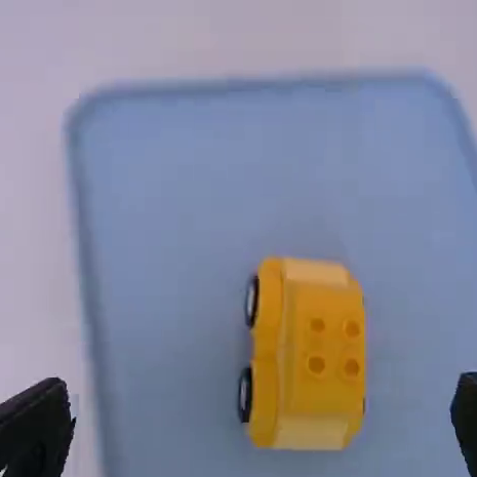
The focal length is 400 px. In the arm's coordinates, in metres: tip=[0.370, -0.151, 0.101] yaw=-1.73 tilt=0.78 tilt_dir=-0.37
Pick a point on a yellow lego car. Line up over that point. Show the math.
Yellow lego car: at (302, 387)
Going straight down, the gripper lands at: (214, 387)
Gap right in the image ≈ 0.034 m
Gap up in the image ≈ 0.000 m
Image right, in the arm's axes = (cos(yaw), sin(yaw)) = (cos(-1.73), sin(-1.73)) = (-0.159, -0.987)
Image up, in the arm's axes = (-sin(yaw), cos(yaw)) = (0.987, -0.159)
Move = gap right × image right + gap up × image up = 0.034 × (-0.159, -0.987) + 0.000 × (0.987, -0.159) = (-0.005, -0.034) m
Goal = tip + move = (0.370, -0.151) + (-0.005, -0.034) = (0.365, -0.185) m
Length of the move = √((-0.005)² + (-0.034)²) = 0.034 m
Lined up before moving (within 0.02 m)? 0.034 ≥ 0.02, so no
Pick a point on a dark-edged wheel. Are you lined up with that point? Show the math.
Dark-edged wheel: at (244, 399)
Going straight down, the gripper lands at: (214, 387)
Gap right in the image ≈ 0.013 m
Gap up in the image ≈ -0.006 m
Image right, in the arm's axes = (cos(yaw), sin(yaw)) = (cos(-1.73), sin(-1.73)) = (-0.159, -0.987)
Image up, in the arm's axes = (-sin(yaw), cos(yaw)) = (0.987, -0.159)
Move = gap right × image right + gap up × image up = 0.013 × (-0.159, -0.987) + (-0.006) × (0.987, -0.159) = (-0.008, -0.012) m
Goal = tip + move = (0.370, -0.151) + (-0.008, -0.012) = (0.362, -0.163) m
Length of the move = √((-0.008)² + (-0.012)²) = 0.014 m
Lined up (within 0.02 m)? 0.014 < 0.02, so yes
